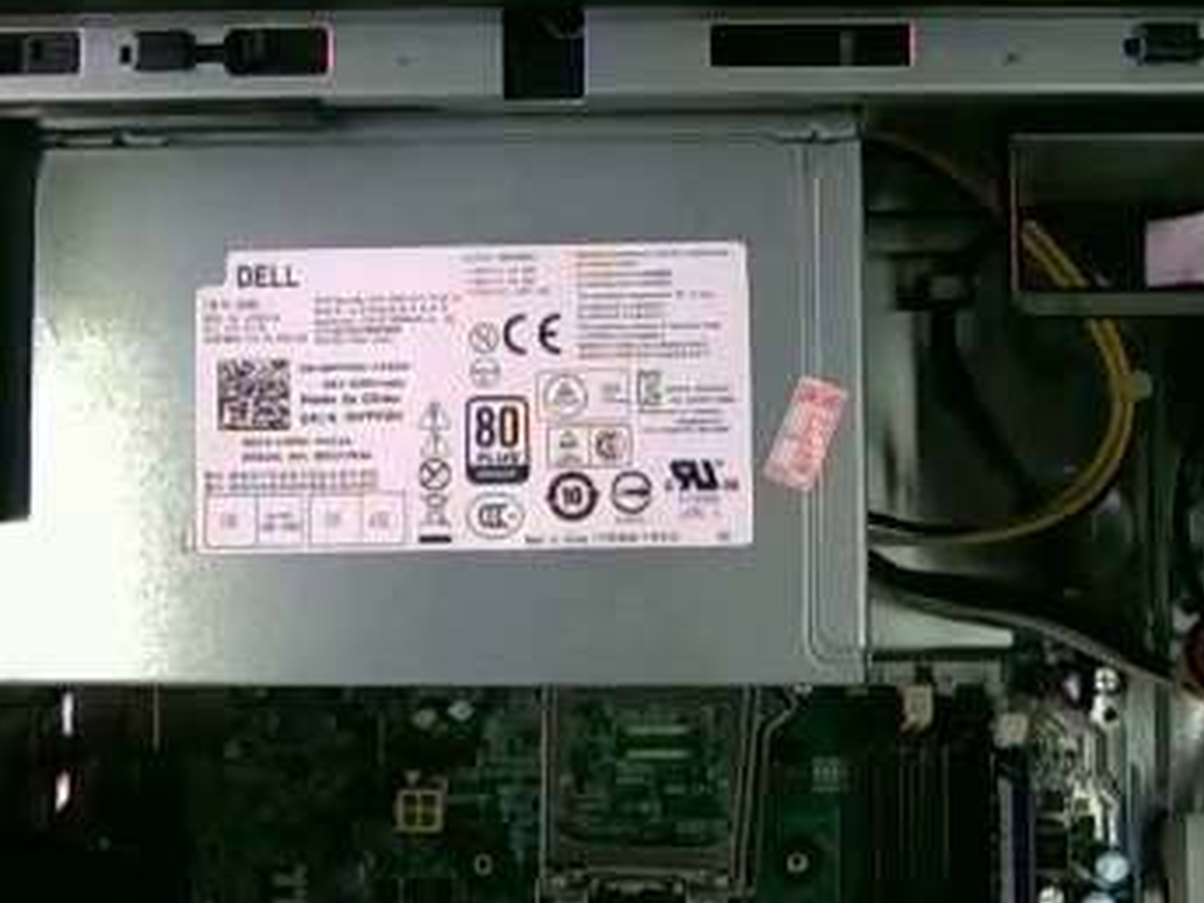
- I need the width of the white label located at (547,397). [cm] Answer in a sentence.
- The estimated width of the white label located at (547,397) is 4.3 cm.
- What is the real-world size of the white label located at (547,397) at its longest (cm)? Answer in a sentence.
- The real-world length of the white label located at (547,397) comes to approximately 7.7 cm.
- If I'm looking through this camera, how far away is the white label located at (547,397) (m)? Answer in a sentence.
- Seen from the camera, the white label located at (547,397) lies at a depth of 0.193 m.
